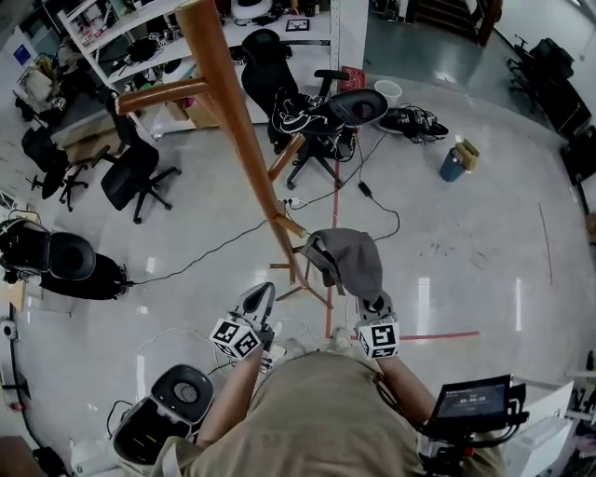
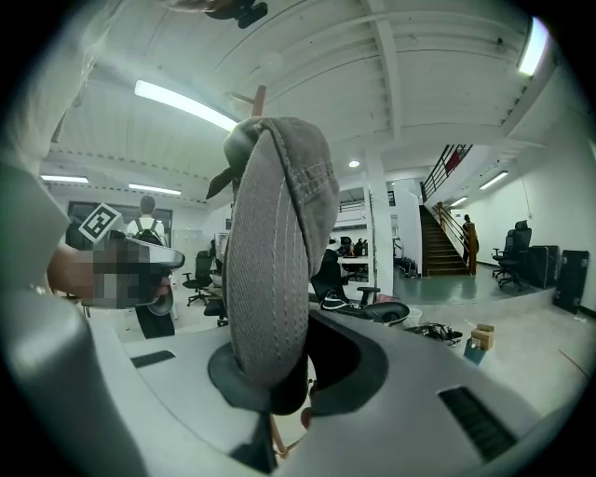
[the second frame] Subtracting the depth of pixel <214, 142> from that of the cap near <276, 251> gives -1.73 metres.
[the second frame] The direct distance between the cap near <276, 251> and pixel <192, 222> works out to 5.49 metres.
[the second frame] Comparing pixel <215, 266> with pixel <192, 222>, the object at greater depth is pixel <215, 266>.
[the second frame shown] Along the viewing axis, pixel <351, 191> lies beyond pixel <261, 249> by 1.61 metres.
